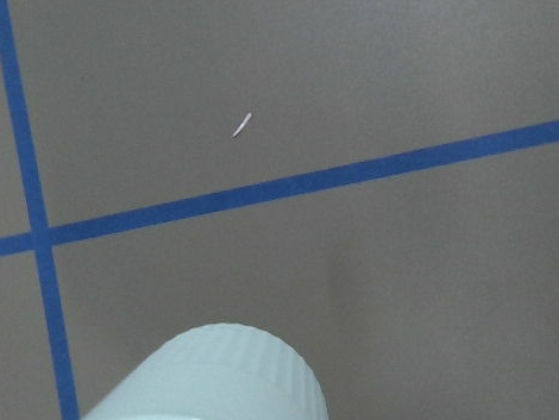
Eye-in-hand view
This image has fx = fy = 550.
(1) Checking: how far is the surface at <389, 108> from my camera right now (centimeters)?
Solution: 26.9 centimeters
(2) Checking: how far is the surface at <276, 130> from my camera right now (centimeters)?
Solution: 27.6 centimeters
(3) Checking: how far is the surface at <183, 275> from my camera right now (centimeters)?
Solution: 28.0 centimeters
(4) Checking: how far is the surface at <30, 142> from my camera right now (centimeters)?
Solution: 29.6 centimeters
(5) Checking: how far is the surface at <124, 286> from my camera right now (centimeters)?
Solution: 28.4 centimeters
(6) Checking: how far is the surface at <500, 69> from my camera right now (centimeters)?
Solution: 26.2 centimeters
